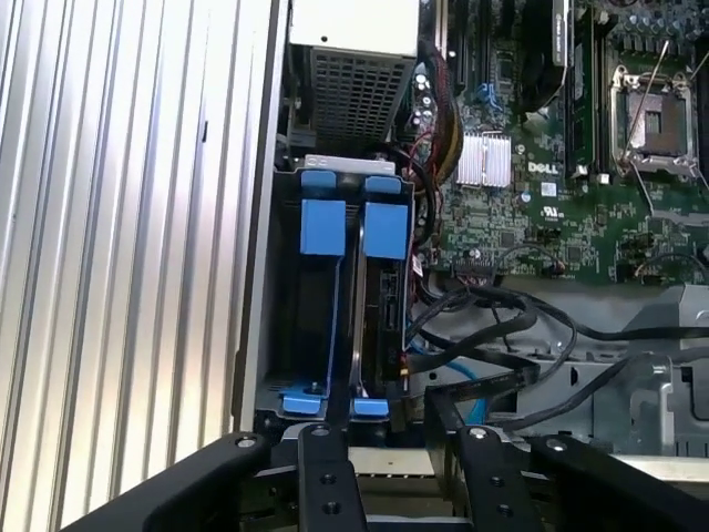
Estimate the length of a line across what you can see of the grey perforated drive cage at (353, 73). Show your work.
Physical span ≈ 5.5 cm
Edges: (304, 73), (410, 73)
Span in the image = 410 - 304 = 106 px
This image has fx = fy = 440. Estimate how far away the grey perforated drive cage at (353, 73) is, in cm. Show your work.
Depth = focal length · physical span / span in the image = 440 · 5.5 / 106 = 22.8 cm
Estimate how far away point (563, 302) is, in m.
0.37
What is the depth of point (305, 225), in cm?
20.4
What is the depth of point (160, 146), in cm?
36.2
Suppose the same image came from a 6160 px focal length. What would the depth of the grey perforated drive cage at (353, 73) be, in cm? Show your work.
Depth = focal length · physical span / span in the image = 6160 · 5.5 / 106 = 319.6 cm
